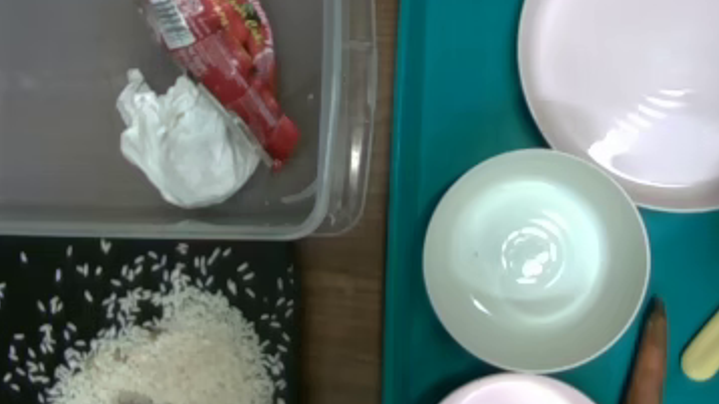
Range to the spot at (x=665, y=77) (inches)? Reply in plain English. The z-distance from the camera to the spot at (x=665, y=77) is 14.6 in.
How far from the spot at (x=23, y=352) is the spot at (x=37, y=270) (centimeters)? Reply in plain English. The actual distance between the spot at (x=37, y=270) and the spot at (x=23, y=352) is close to 5.5 cm.
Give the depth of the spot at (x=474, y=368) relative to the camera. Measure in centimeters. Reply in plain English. From the lens, the spot at (x=474, y=368) is about 38.9 cm away.
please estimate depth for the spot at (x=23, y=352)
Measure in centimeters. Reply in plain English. Seen from the camera, the spot at (x=23, y=352) lies at a depth of 43.8 cm.
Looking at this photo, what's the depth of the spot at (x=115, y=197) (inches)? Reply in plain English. Along the camera's viewing axis, the spot at (x=115, y=197) is 16.8 in out.
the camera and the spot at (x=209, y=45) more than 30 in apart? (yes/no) no
